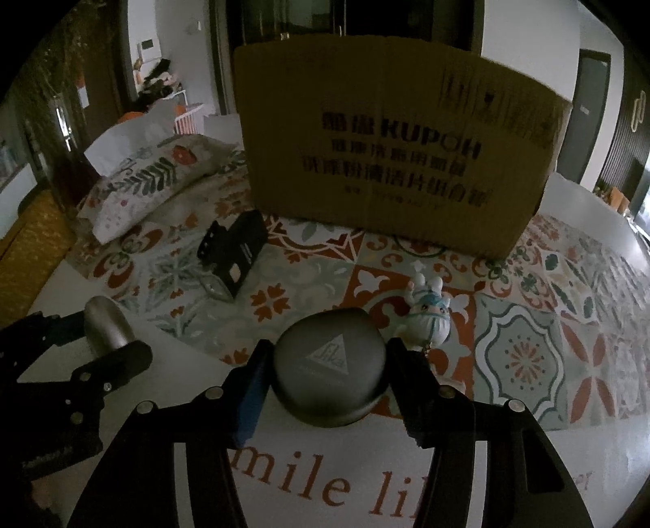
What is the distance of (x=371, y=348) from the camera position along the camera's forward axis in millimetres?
100

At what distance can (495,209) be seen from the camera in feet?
0.471

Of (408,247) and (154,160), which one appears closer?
(408,247)

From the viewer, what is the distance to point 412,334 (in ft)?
0.423

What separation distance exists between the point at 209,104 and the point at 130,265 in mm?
1750

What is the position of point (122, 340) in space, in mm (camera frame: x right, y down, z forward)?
(-112, 33, 100)

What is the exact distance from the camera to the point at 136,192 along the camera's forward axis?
0.670 ft

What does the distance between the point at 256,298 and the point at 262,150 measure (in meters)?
0.109

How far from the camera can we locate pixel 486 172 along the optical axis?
0.127m

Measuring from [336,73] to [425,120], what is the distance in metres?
0.060

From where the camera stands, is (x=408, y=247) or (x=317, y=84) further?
(x=408, y=247)

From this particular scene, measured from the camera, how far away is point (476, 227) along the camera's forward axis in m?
0.161

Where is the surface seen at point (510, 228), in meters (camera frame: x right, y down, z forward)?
(0.136, -0.039, 0.149)

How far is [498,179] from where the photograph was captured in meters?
0.127

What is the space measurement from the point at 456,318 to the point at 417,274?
40 mm

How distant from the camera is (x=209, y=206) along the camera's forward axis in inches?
9.43

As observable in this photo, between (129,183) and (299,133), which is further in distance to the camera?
(129,183)

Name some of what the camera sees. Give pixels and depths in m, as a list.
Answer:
- round grey case [329, 365]: 0.095 m
- cardboard box [396, 162]: 0.146 m
